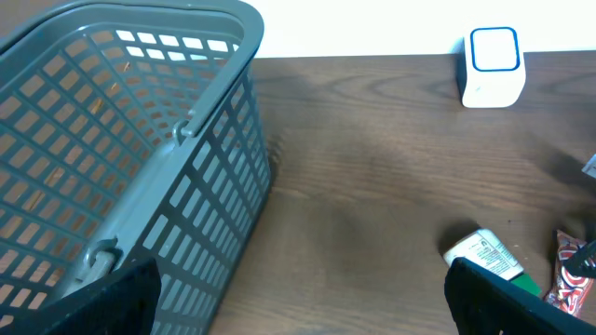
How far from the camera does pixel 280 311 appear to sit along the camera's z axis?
0.402 metres

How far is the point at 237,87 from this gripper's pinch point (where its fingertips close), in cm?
22.2

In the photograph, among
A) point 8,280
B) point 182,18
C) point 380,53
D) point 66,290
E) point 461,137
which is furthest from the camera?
point 380,53

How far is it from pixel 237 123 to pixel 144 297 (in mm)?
232

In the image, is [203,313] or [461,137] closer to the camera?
[203,313]

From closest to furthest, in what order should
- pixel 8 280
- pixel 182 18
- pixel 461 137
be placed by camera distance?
1. pixel 182 18
2. pixel 8 280
3. pixel 461 137

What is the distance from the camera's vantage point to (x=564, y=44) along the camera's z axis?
567mm

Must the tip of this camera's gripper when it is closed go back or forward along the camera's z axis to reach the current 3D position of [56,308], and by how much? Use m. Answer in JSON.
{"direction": "back", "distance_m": 0.033}

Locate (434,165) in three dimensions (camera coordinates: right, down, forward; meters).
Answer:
(0.215, -0.004, 0.485)

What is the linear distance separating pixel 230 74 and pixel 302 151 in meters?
0.301

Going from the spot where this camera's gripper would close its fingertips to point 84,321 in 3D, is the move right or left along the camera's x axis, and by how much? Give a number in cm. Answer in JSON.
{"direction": "left", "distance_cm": 4.6}

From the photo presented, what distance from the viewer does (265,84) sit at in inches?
25.44

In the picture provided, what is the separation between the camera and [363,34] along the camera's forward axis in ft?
2.010

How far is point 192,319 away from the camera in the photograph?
13.27 inches

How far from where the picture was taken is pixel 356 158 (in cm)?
51.3

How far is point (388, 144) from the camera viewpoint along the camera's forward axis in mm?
519

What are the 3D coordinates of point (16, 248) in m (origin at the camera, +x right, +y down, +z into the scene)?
(-0.338, 0.096, 0.356)

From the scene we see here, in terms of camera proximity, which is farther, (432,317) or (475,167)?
(475,167)

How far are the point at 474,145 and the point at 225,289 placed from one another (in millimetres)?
447

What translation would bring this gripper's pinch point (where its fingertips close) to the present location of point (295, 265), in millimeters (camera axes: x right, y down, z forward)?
(-6, 106, 337)

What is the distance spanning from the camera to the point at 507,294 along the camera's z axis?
0.233 feet

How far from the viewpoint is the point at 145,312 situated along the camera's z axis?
9.2cm

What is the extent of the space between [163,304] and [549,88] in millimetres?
677

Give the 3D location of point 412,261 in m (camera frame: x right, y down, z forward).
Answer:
(0.153, 0.127, 0.412)

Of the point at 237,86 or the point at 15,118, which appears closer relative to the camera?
the point at 237,86

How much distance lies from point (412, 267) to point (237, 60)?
0.341 meters

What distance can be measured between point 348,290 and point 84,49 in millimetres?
463
